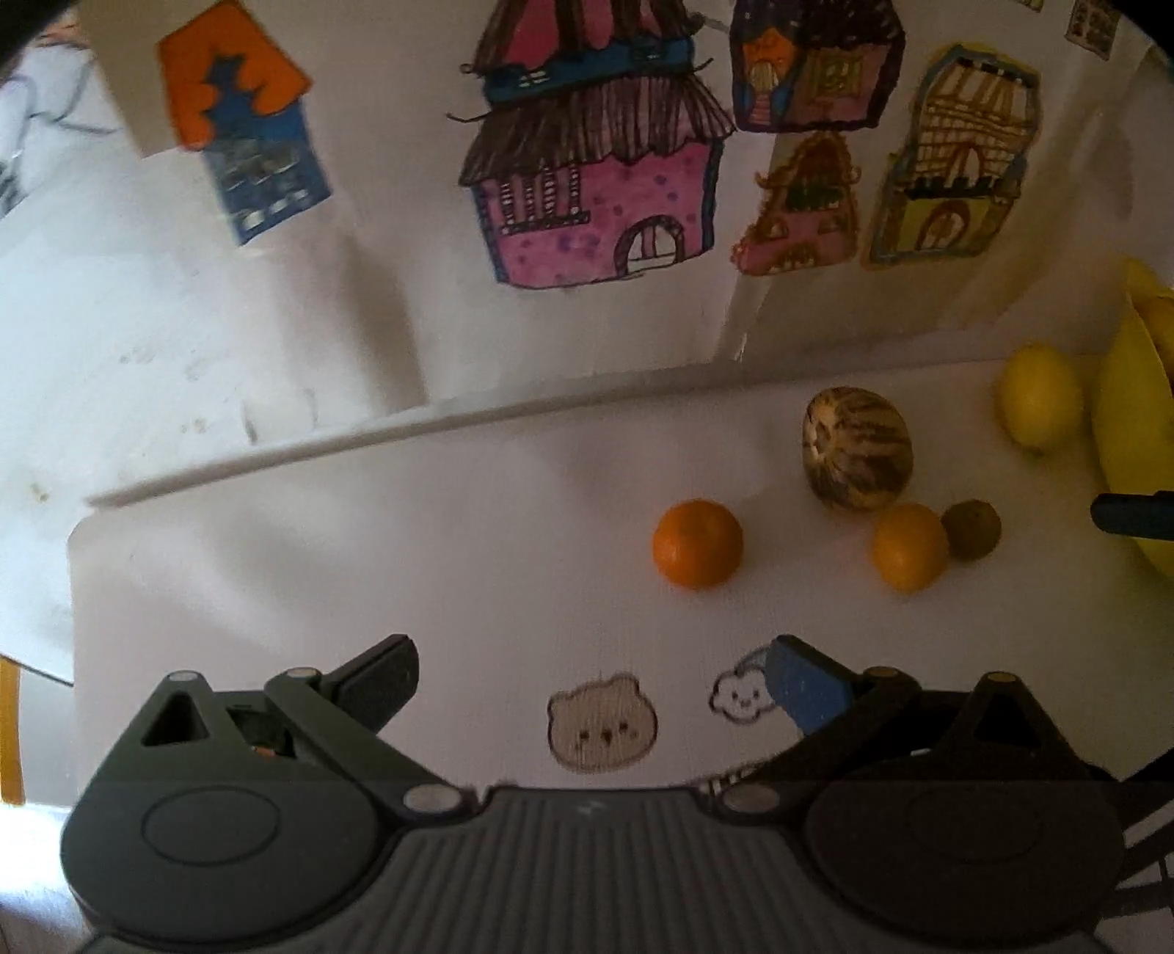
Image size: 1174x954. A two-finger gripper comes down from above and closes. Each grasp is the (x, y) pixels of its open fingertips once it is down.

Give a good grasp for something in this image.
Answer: [[630, 522], [759, 582]]

